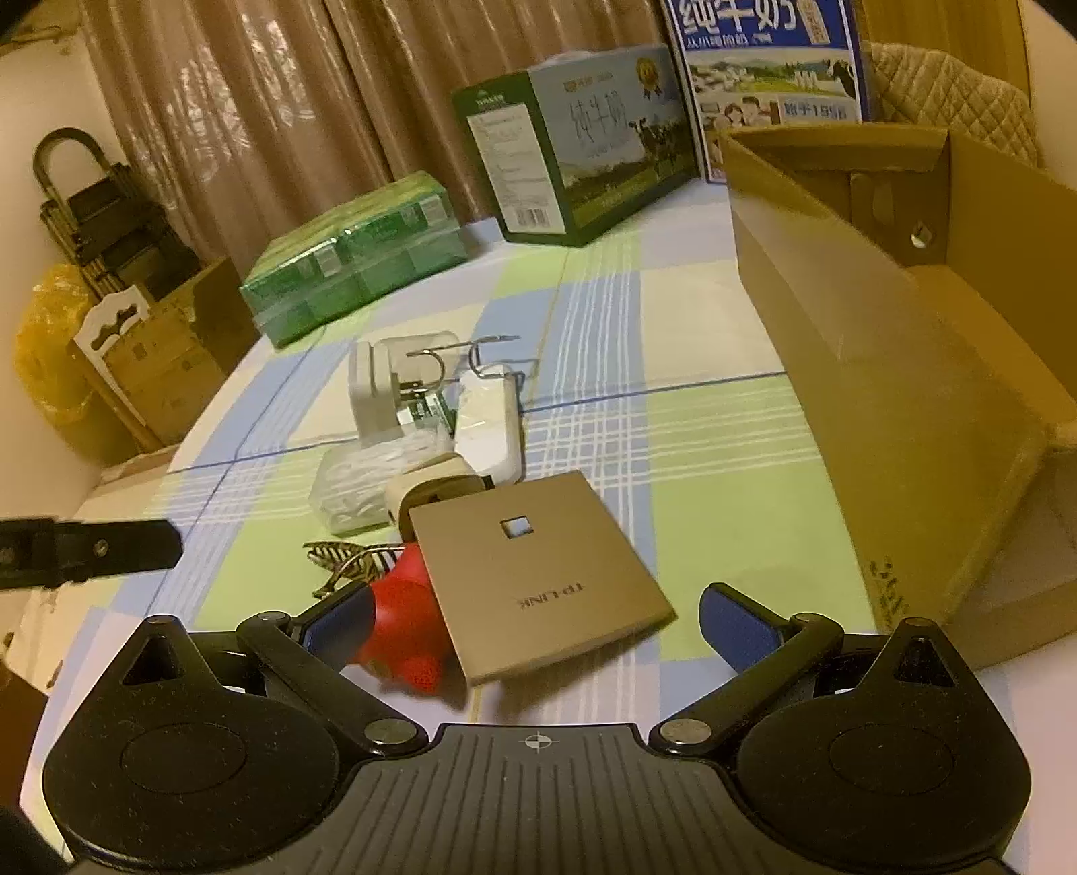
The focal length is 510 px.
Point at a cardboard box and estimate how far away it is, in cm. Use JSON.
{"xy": [536, 578], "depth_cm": 20.1}
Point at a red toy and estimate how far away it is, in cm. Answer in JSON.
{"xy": [409, 642], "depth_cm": 18.5}
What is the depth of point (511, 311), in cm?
43.4
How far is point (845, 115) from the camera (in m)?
0.36
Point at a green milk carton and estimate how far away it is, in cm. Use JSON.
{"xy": [573, 141], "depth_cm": 43.3}
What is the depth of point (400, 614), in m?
0.19
